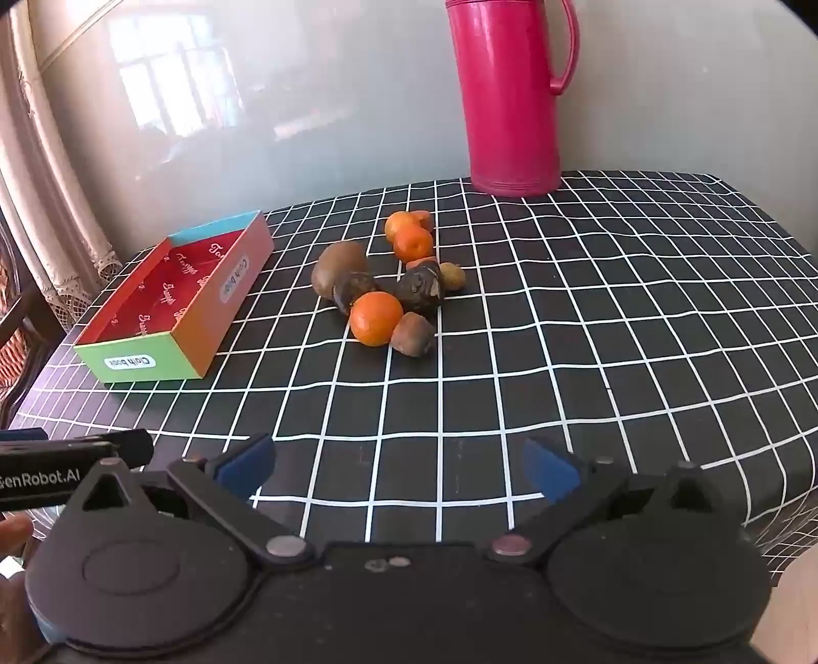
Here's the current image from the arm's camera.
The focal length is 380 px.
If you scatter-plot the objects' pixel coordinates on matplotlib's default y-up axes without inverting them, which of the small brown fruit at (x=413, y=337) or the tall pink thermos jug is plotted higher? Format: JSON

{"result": "the small brown fruit"}

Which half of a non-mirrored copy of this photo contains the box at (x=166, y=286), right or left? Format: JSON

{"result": "left"}

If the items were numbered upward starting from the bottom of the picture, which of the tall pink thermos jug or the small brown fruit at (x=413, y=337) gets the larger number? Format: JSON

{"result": "the tall pink thermos jug"}

